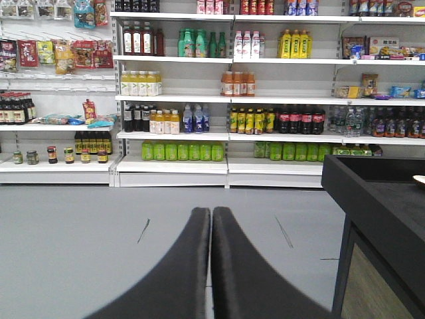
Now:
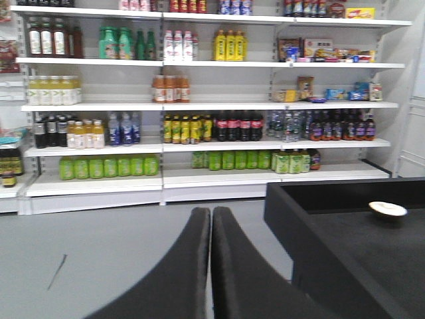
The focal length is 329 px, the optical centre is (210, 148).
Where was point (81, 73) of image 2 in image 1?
[162, 69]
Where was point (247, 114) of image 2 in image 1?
[309, 109]
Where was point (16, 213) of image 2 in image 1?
[108, 185]
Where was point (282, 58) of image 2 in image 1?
[346, 55]
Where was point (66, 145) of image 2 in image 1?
[148, 130]
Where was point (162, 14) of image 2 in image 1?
[234, 17]
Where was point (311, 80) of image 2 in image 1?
[376, 77]
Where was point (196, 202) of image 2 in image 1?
[257, 187]
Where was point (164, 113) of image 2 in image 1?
[231, 105]
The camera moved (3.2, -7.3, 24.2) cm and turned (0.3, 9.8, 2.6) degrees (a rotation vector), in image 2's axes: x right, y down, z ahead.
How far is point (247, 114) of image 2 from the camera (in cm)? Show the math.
Same point in image 1: (309, 109)
Lens distortion: small
Corrected for the turn = (309, 109) rotated by (-0.3, -9.8, -2.6) degrees = (248, 109)
Parallax in y = 109 − 114 = -5 px, too small to triangulate
Estimated depth ≈ 226.4 cm
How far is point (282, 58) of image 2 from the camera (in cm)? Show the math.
Same point in image 1: (346, 55)
Lens distortion: small
Corrected for the turn = (346, 55) rotated by (-0.3, -9.8, -2.6) degrees = (280, 57)
Parallax in x = 280 − 282 = -2 px, too small to triangulate
Estimated depth ≈ 224.9 cm
